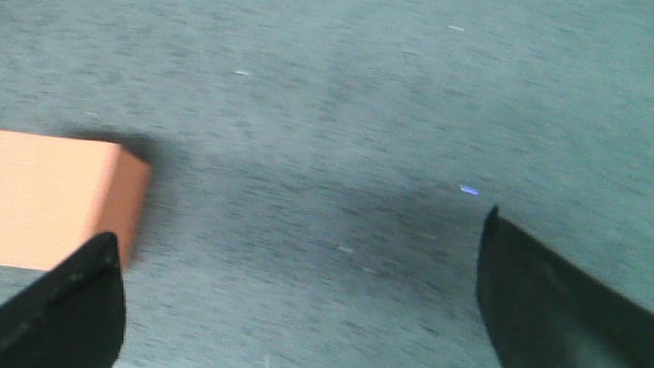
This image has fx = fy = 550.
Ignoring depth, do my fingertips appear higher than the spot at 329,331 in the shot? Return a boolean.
true
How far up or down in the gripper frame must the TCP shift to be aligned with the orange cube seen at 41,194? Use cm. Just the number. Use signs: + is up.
-5.1
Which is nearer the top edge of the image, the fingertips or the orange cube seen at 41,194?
the orange cube seen at 41,194
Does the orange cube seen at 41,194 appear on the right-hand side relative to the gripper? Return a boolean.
false
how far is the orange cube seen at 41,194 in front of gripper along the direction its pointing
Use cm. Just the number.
12.3
